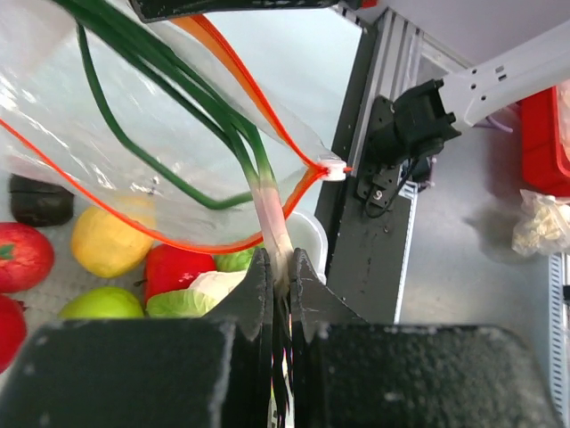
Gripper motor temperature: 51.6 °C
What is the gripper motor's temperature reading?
The gripper motor's temperature reads 51.6 °C.

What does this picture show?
A robot gripper holds the white ends of some green onions by an open clear zip bag with orange edges, with colorful fruit and vegetables to the left and part of a robot arm to the right.

Who's closer to the camera, the green onions seen at [270, 209] or pixel [104, 244]?
the green onions seen at [270, 209]

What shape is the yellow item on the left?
Rounded, like an oval

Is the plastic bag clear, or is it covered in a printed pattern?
Clear, with no printed pattern

